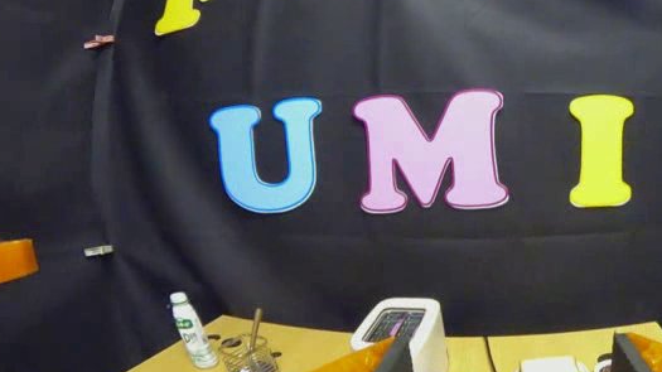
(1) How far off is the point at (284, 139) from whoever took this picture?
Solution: Close to 106.6 centimetres.
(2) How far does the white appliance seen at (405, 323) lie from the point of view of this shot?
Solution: Close to 68.4 centimetres.
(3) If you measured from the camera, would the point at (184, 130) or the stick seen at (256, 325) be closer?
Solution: The stick seen at (256, 325) is nearer.
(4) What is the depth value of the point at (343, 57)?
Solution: Roughly 101.1 centimetres.
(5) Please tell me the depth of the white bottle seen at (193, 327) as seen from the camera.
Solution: The white bottle seen at (193, 327) sits about 81.0 centimetres away.
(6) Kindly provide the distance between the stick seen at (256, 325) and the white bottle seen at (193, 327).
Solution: I'd say 15.2 centimetres.
